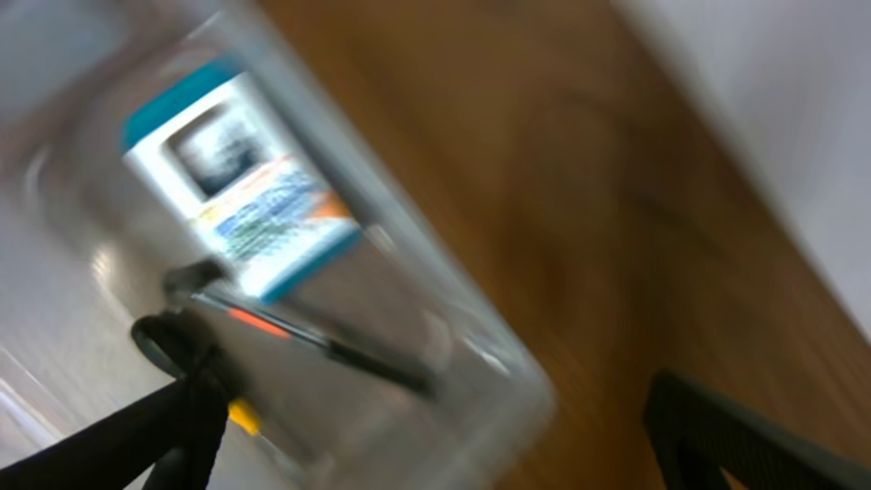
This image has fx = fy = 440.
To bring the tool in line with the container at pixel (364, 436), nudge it left.
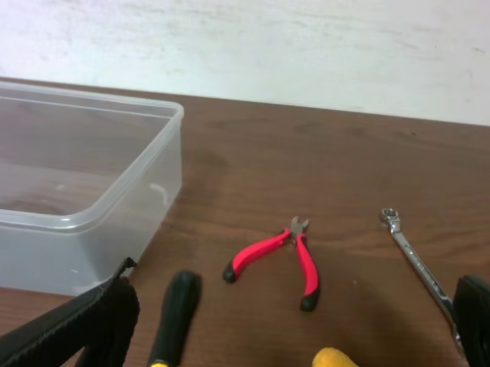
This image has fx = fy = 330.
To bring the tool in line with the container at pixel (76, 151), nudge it left.
